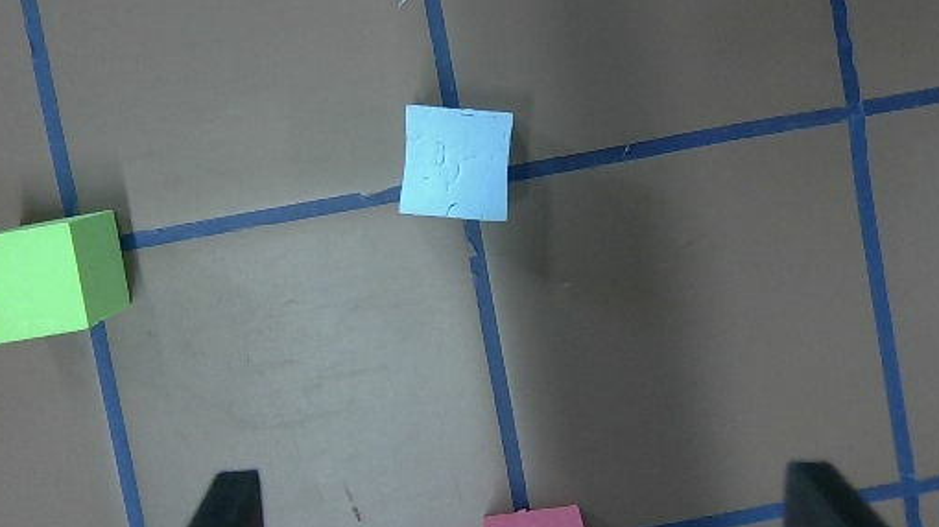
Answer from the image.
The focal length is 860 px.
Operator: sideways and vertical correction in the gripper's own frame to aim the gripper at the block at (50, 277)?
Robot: 23.5 centimeters to the left / 3.2 centimeters down
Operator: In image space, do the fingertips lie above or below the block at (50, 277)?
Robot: below
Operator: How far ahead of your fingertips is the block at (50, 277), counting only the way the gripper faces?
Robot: 30.7 centimeters
